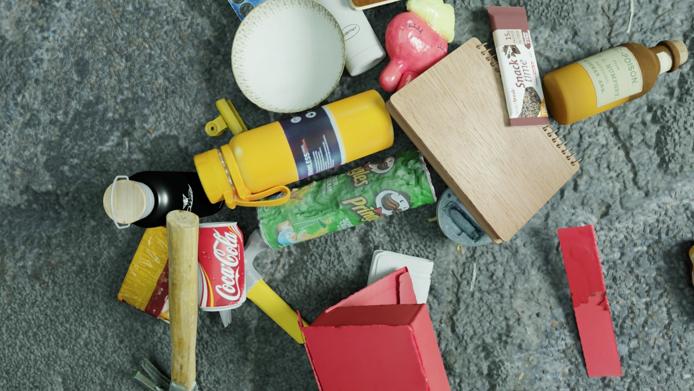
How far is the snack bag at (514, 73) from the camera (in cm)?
61.2
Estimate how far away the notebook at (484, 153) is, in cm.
60.1
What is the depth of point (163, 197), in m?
0.540
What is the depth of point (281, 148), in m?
0.559
